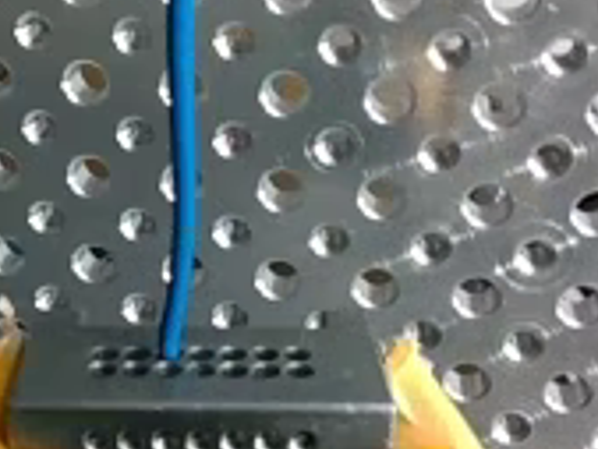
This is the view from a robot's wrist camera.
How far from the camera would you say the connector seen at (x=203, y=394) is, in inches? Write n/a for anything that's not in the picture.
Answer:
roughly 4.7 inches
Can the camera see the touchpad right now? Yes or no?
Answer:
no
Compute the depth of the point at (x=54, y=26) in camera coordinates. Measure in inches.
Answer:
roughly 8.1 inches
